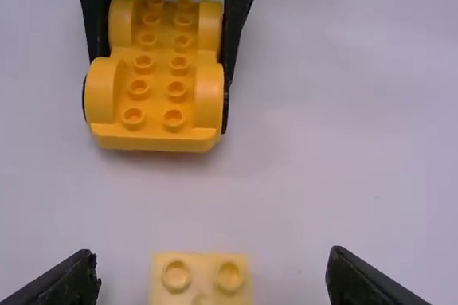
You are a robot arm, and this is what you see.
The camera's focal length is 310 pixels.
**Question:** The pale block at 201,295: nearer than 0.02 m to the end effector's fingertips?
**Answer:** yes

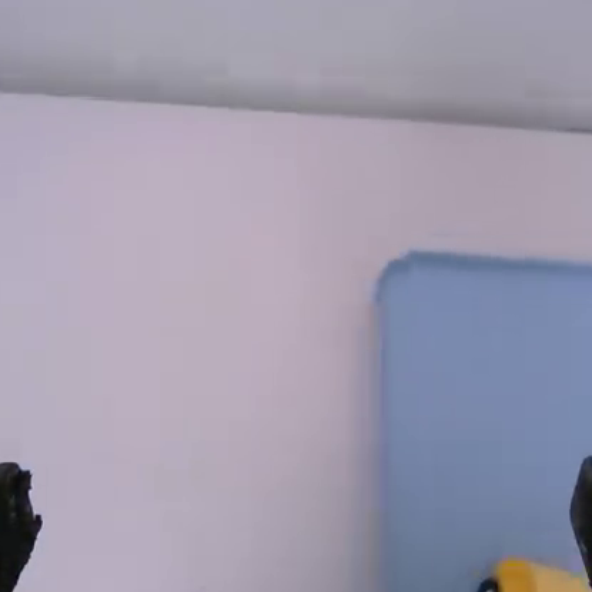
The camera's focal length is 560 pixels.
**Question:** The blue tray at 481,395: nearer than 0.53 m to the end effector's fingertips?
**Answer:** yes

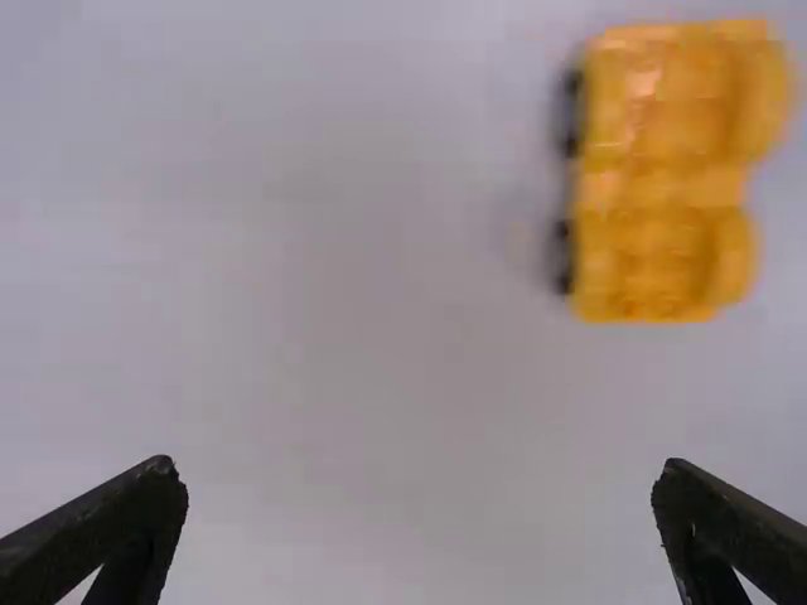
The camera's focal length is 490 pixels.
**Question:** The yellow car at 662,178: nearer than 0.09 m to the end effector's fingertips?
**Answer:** no

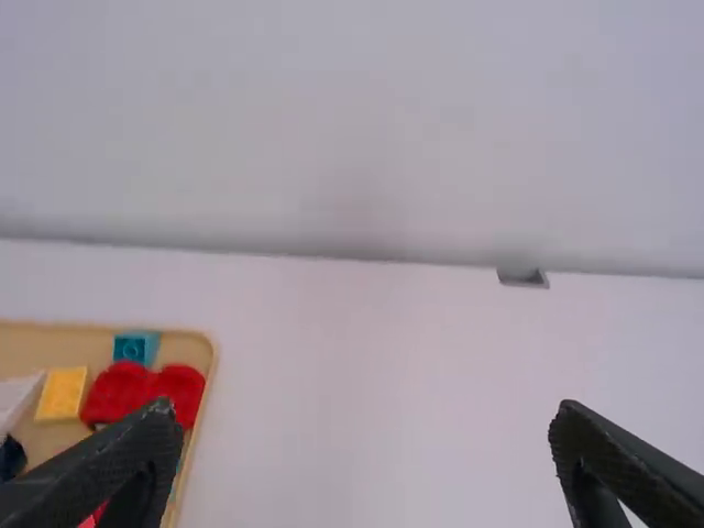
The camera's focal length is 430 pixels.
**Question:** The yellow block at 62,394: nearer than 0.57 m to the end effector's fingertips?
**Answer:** yes

